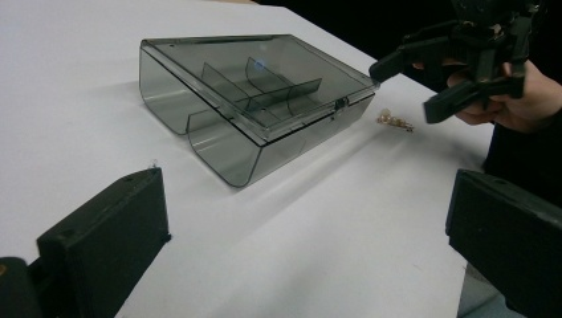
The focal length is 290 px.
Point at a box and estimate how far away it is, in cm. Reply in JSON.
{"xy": [239, 111], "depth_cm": 17.0}
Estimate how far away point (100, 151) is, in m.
0.180
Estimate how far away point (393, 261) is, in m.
0.193
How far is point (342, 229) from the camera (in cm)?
19.9
